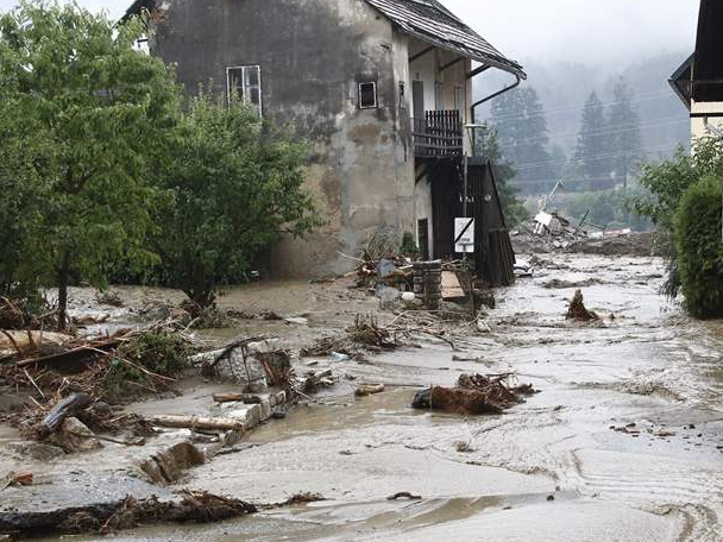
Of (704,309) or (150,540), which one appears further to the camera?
(704,309)

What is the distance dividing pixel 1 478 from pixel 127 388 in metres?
4.34

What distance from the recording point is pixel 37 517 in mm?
7615

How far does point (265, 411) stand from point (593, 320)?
12.7m

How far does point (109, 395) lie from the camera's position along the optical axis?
40.8 feet

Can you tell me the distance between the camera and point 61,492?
8.12 m

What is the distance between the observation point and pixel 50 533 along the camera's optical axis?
7651 millimetres

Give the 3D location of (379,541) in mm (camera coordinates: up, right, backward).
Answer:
(-1879, 129, -7627)

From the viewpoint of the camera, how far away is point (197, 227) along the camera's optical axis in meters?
20.7

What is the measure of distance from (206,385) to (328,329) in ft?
20.7

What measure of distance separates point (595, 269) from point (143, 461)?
36.0 m

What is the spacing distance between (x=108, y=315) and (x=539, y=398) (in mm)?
9669

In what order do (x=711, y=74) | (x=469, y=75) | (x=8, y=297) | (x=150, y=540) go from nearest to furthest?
(x=150, y=540) < (x=8, y=297) < (x=711, y=74) < (x=469, y=75)

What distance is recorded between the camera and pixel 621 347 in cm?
1905

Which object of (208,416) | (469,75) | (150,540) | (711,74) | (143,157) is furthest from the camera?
(469,75)

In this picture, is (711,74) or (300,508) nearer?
(300,508)

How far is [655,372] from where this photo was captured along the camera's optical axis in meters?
16.0

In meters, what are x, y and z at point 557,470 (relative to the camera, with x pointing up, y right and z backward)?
(-1.83, 1.80, -10.02)

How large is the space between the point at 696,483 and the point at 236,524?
3.92m

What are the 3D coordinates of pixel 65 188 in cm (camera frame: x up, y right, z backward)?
(128, -458, -1721)

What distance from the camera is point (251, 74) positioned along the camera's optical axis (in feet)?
96.3

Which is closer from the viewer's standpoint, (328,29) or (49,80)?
(49,80)

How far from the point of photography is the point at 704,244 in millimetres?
21934
